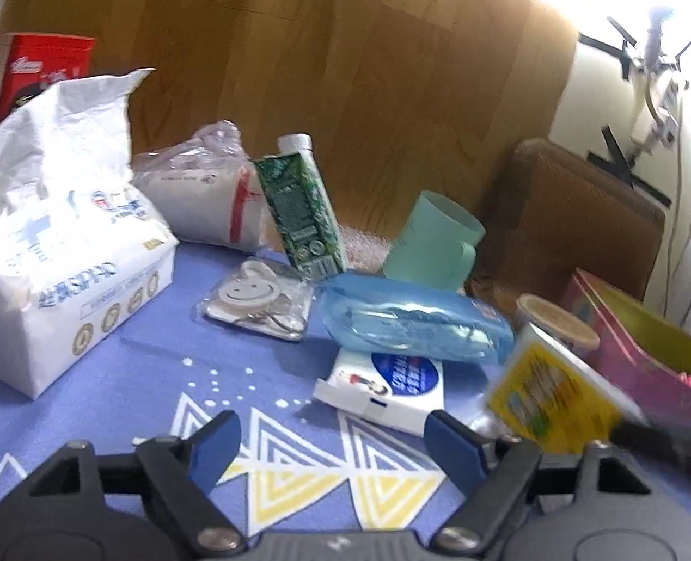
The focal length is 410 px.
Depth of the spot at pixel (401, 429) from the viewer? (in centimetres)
20.6 centimeters
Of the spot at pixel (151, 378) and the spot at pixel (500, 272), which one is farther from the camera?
the spot at pixel (500, 272)
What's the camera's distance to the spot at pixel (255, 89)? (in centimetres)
42.4 centimeters
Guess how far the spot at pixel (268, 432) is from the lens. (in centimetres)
18.0 centimeters
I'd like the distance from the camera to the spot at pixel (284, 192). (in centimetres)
34.5 centimeters
